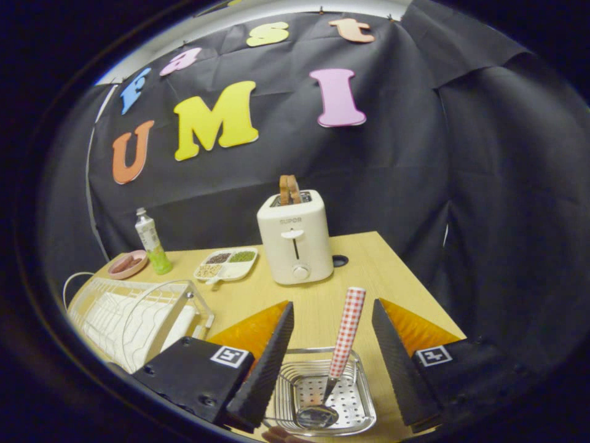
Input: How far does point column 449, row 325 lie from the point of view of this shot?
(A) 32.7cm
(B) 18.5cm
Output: B
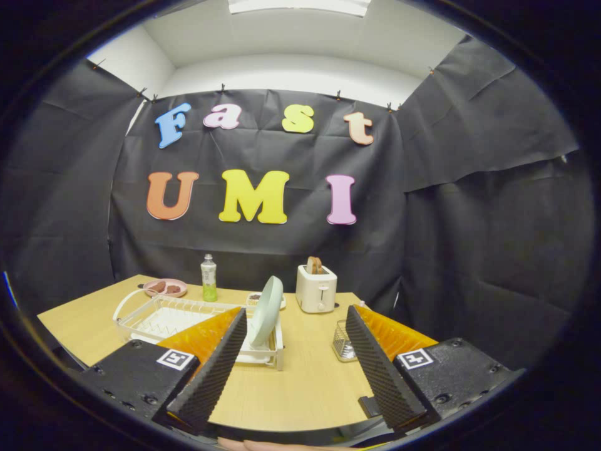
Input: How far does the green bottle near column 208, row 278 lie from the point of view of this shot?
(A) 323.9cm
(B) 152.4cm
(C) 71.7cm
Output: C
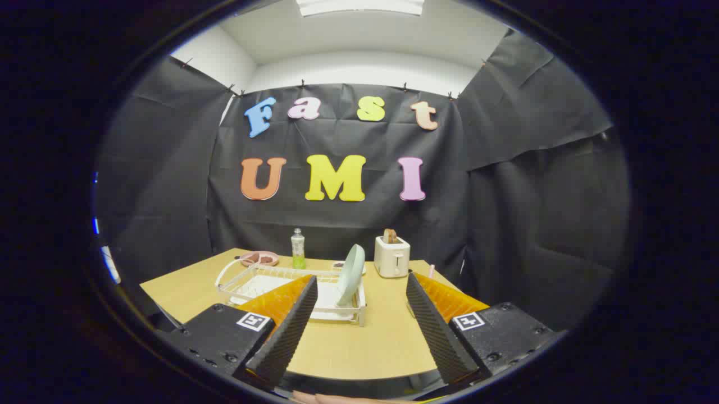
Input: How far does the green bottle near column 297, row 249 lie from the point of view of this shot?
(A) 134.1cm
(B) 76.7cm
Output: B
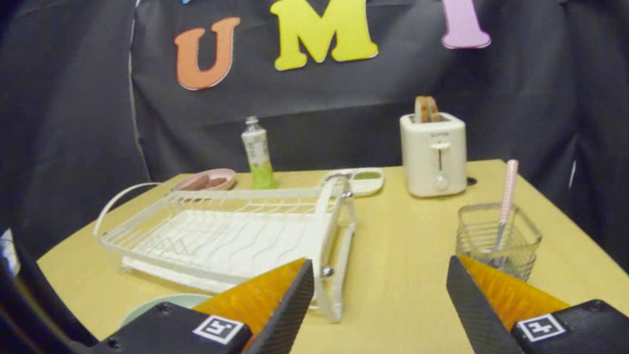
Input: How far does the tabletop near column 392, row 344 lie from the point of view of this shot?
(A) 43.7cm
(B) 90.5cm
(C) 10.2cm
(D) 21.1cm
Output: D
